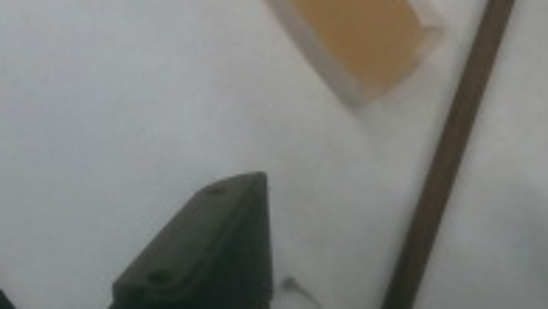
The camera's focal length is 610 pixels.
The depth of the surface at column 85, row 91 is 5.4 inches.
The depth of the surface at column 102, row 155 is 5.3 inches.
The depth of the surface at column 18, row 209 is 5.4 inches.
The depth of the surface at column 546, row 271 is 4.6 inches.
